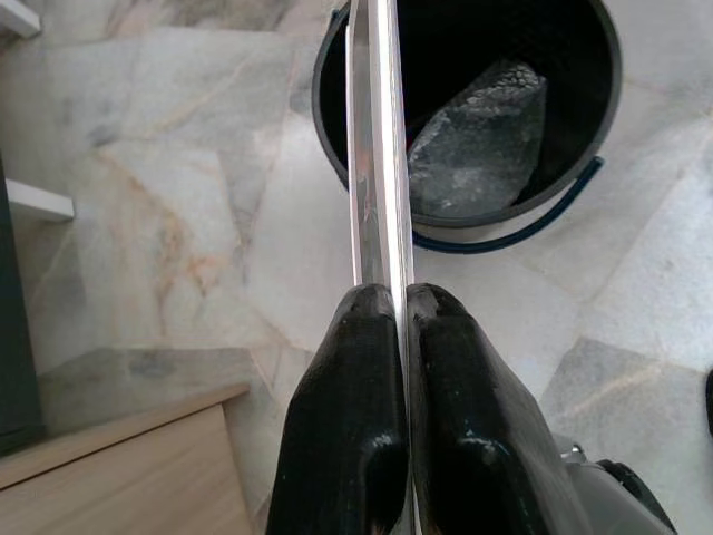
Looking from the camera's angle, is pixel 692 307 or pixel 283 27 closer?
pixel 692 307

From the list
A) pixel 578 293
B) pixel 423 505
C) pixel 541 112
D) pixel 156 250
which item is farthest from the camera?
pixel 156 250

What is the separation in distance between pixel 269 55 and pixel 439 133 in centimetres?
40.4

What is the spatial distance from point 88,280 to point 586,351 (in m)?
0.873

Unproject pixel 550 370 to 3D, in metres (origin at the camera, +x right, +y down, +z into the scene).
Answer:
(0.279, 0.151, 0.661)

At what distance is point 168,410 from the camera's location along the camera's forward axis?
21.80 inches

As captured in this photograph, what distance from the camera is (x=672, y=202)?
2.178 feet

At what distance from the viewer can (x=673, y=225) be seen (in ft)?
2.164

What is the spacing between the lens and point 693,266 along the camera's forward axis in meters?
0.647

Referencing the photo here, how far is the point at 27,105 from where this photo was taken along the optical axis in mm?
906

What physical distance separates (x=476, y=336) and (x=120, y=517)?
19.13 inches

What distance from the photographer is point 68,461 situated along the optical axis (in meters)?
0.399

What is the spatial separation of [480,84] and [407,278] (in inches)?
22.21

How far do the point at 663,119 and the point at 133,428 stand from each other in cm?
83.4

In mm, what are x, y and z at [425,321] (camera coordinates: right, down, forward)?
(11, 9, 74)

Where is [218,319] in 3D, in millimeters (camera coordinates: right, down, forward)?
(-247, 90, 785)

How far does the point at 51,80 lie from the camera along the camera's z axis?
2.962 ft

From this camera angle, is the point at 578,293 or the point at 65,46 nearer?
the point at 578,293

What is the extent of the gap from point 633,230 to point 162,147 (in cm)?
81.9

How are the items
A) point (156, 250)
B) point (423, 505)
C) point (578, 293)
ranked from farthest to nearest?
point (156, 250) → point (578, 293) → point (423, 505)

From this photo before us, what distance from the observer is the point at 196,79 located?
851 millimetres

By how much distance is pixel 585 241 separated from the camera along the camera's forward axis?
67.9cm
